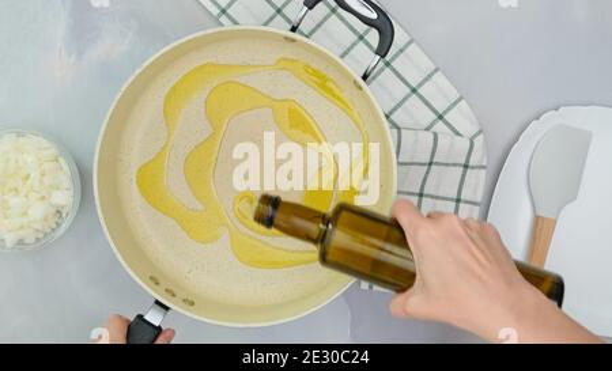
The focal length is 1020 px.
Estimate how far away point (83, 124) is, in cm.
102.3
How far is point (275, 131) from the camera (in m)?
1.001
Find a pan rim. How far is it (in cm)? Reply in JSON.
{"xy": [120, 97], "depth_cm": 93.9}
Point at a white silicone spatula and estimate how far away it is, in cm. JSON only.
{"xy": [555, 182], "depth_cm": 101.6}
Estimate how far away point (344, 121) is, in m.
1.005
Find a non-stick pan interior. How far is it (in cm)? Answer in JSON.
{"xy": [161, 234], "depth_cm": 101.6}
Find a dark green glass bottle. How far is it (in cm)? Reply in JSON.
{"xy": [369, 243], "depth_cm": 84.7}
